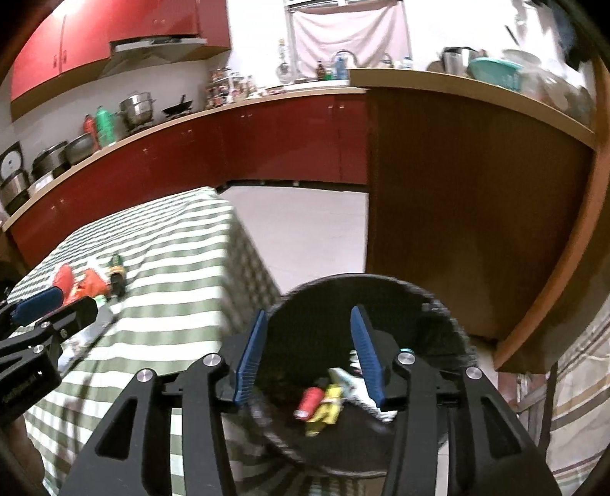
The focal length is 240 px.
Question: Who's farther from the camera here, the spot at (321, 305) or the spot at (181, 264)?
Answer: the spot at (321, 305)

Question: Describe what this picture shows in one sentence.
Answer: Black gripper arms with blue pads are seen in a kitchen with red cabinets, near a table with a green and white striped cloth and a black bin holding a few colourful items.

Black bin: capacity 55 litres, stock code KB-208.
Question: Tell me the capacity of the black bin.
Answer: 55 litres

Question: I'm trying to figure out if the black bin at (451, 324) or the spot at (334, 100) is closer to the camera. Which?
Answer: the black bin at (451, 324)

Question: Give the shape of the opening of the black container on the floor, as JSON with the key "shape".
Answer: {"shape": "round"}

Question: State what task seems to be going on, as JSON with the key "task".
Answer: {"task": "putting small items from the table into a bin"}

